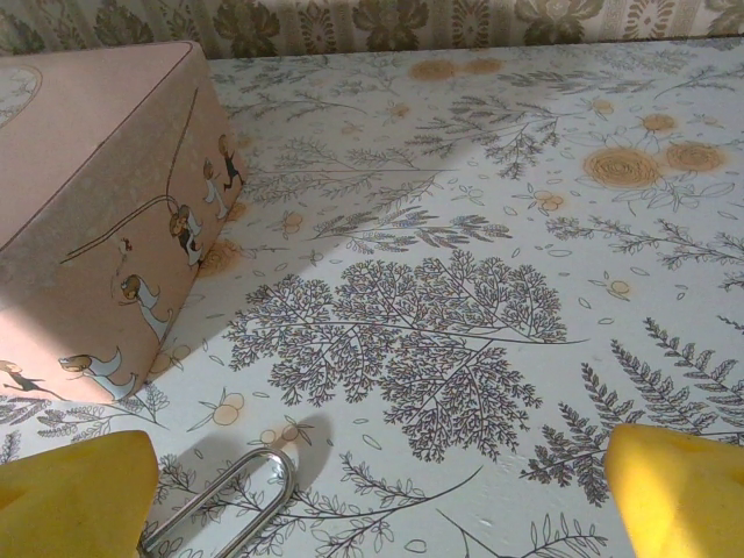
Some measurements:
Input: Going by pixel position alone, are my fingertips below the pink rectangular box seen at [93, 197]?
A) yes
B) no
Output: A)
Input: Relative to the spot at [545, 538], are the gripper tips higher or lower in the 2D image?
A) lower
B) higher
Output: B)
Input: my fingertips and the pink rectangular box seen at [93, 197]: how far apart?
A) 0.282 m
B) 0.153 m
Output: B)
